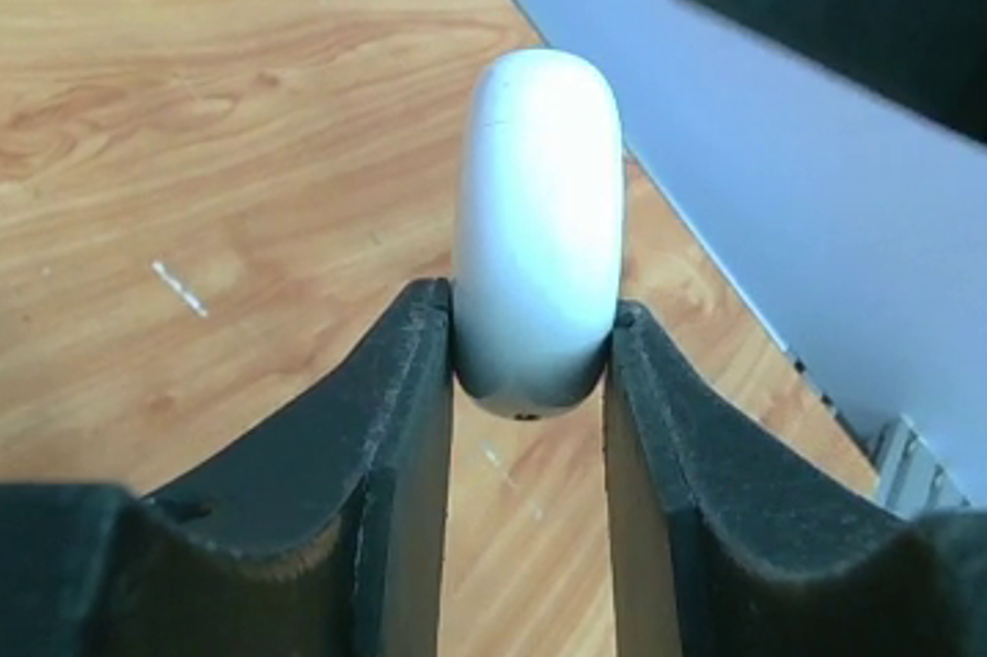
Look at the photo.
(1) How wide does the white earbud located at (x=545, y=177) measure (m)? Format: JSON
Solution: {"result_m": 0.019}
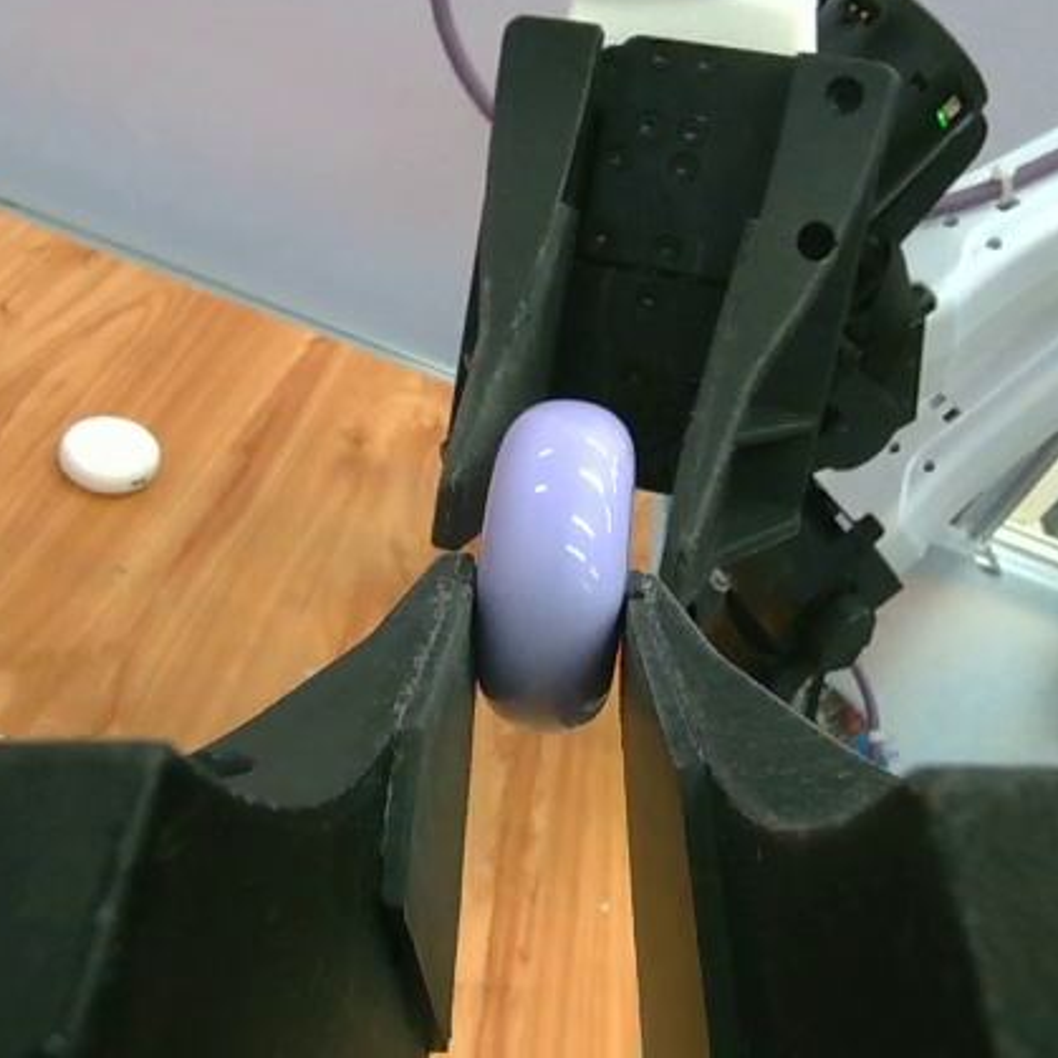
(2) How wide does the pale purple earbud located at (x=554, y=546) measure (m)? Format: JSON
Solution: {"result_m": 0.020}
